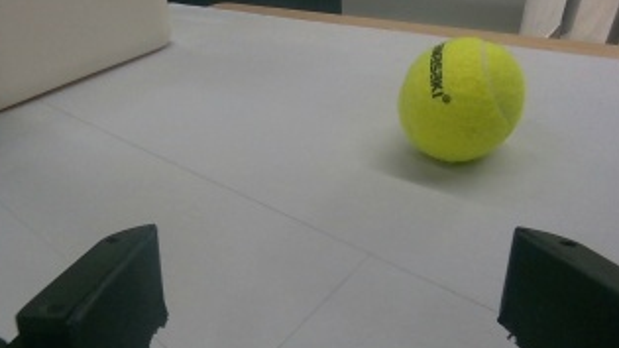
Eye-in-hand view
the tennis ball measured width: 6.2cm
